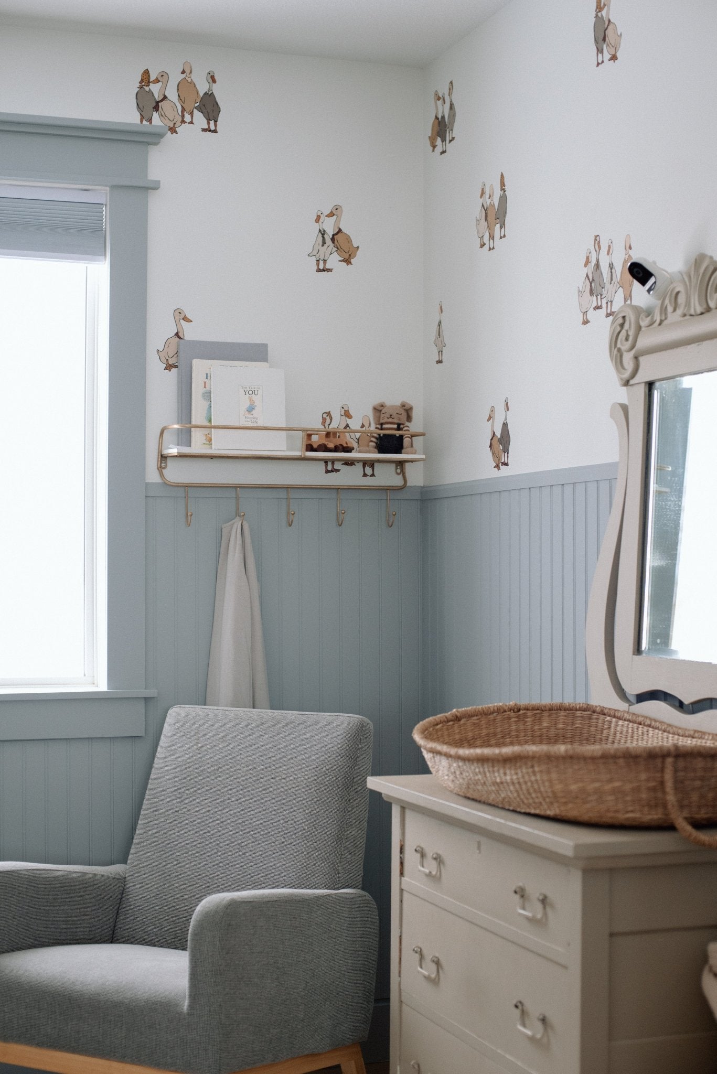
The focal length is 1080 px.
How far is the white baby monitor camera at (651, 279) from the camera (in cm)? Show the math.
Opposite edges: (630, 261), (666, 290)
Physical size ≈ 7.9 cm
Size in pixels = √((666 − 630)² + (290 − 261)²) = 46 px
Depth = focal length × physical size / size in pixels = 1080 × 7.9 / 46 = 185.5 cm
